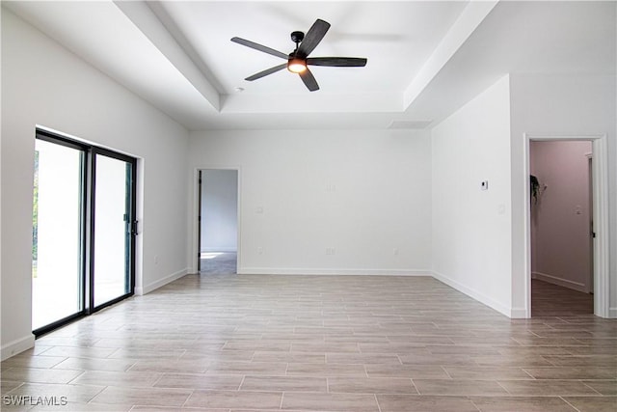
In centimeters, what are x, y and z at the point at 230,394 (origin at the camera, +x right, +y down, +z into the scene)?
(-51, 123, 214)

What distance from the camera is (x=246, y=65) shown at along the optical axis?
14.1ft

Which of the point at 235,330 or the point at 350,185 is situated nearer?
the point at 235,330

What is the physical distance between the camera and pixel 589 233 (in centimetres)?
496

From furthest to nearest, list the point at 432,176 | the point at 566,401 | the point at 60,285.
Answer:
1. the point at 432,176
2. the point at 60,285
3. the point at 566,401

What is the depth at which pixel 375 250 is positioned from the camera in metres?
6.39

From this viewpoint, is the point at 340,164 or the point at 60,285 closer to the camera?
the point at 60,285

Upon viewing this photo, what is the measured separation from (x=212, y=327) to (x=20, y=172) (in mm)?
2179

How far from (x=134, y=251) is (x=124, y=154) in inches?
54.5

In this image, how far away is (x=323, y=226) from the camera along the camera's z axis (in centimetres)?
645

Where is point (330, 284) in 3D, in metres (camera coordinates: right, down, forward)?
(0.37, 1.33, 5.55)

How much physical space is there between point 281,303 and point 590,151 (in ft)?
17.3

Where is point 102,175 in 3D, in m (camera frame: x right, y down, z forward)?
(-2.57, -0.39, 4.08)

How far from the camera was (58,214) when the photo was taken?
3.38 meters

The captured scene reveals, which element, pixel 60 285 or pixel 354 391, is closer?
pixel 354 391

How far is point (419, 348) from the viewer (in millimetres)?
2854

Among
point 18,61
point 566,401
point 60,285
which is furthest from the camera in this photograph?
point 60,285

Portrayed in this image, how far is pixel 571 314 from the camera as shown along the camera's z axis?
3.89m

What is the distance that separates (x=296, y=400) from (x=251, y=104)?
4520 millimetres

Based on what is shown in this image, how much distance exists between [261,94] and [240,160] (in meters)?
1.62

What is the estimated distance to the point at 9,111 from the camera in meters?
2.59

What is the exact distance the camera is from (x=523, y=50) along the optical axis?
3.22m

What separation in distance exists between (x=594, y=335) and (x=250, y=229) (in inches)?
205
